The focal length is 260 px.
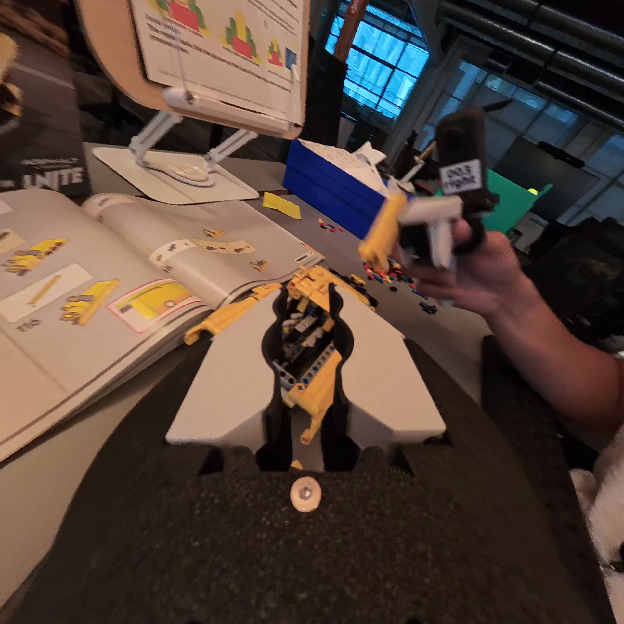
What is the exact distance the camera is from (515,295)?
11.88 inches

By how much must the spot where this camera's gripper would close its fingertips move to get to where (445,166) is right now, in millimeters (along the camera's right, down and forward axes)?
(150, -149, 142)

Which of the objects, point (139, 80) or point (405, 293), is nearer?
point (139, 80)

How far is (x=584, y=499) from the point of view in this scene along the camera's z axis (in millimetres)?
289

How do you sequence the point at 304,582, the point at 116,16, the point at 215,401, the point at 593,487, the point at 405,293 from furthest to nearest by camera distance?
1. the point at 405,293
2. the point at 593,487
3. the point at 116,16
4. the point at 215,401
5. the point at 304,582

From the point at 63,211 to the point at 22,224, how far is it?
0.031 meters

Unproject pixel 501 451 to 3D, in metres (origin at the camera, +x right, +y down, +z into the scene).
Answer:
(0.044, 0.032, 0.061)

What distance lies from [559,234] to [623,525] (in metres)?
5.243

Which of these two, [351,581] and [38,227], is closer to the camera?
[351,581]

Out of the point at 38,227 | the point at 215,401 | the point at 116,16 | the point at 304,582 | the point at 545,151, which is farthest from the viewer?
the point at 545,151

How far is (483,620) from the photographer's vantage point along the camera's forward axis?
0.037 metres

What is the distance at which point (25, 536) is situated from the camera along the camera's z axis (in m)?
0.121

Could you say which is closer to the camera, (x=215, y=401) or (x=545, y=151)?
(x=215, y=401)

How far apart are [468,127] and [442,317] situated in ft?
0.983

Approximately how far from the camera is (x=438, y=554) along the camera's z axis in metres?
0.043

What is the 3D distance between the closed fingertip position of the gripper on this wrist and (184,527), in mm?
121

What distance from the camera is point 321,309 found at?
256 millimetres

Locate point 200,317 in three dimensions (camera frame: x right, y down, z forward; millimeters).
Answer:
(-93, 4, 216)

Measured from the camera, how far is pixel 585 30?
3340 mm

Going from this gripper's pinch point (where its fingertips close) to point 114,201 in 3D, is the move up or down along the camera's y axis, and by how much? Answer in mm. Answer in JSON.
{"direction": "up", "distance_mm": 103}

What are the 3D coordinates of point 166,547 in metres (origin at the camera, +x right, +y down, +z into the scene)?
(-0.024, 0.039, 0.043)

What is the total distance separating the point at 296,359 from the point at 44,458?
167mm

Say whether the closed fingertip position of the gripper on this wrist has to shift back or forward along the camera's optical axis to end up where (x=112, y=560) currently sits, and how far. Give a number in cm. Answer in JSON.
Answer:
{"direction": "back", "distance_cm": 11.1}

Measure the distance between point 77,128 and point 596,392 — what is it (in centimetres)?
68.1

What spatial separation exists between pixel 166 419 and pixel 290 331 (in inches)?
6.70

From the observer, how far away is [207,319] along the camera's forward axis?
0.642ft

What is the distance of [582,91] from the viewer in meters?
4.308
